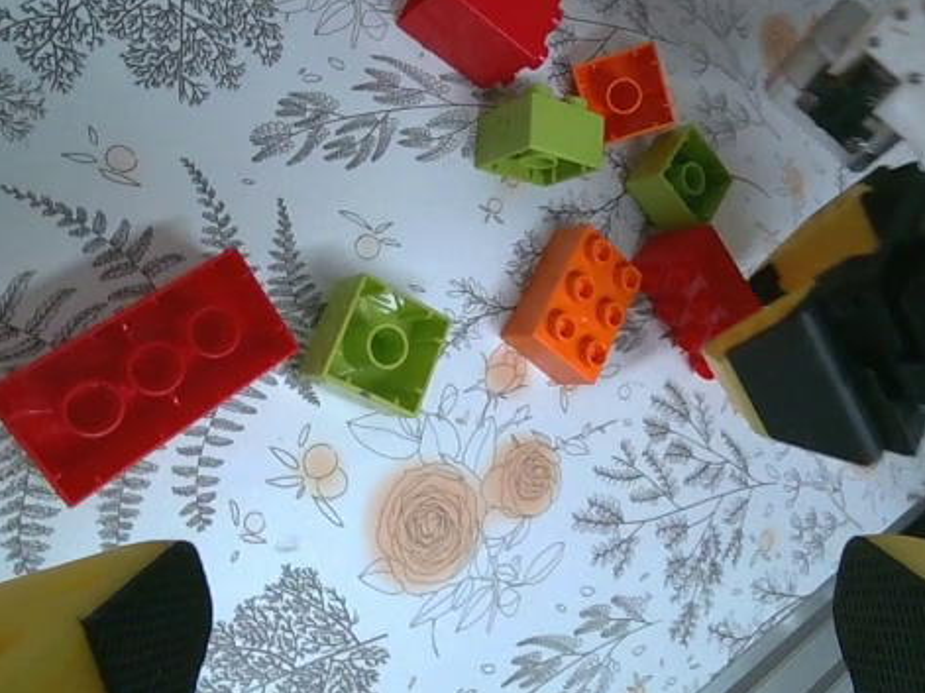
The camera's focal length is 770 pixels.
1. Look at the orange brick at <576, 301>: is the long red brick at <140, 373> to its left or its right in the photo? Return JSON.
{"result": "left"}
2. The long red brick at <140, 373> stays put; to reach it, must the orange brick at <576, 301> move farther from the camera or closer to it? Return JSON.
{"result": "closer"}
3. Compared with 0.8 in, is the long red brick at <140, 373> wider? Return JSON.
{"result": true}
